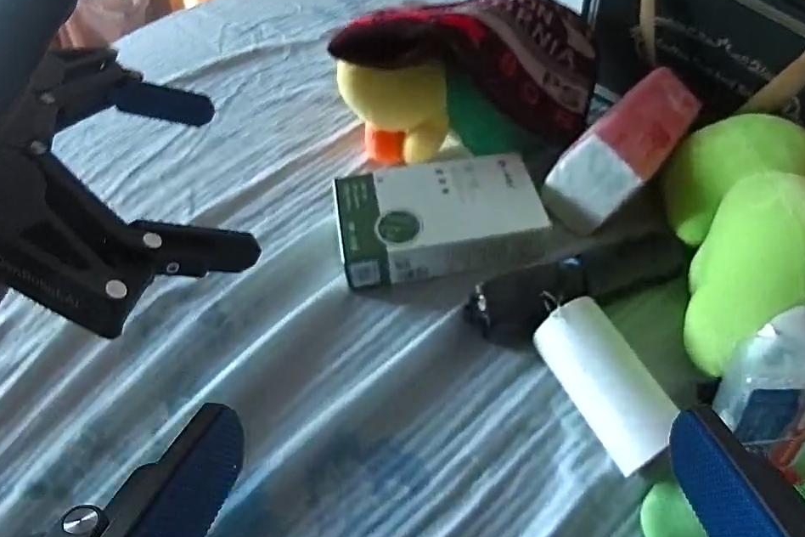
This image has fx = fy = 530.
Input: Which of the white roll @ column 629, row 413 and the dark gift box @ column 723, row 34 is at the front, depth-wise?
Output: white roll
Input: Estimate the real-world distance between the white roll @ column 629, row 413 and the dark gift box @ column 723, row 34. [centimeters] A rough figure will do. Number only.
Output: 30
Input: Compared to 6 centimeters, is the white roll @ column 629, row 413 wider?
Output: No
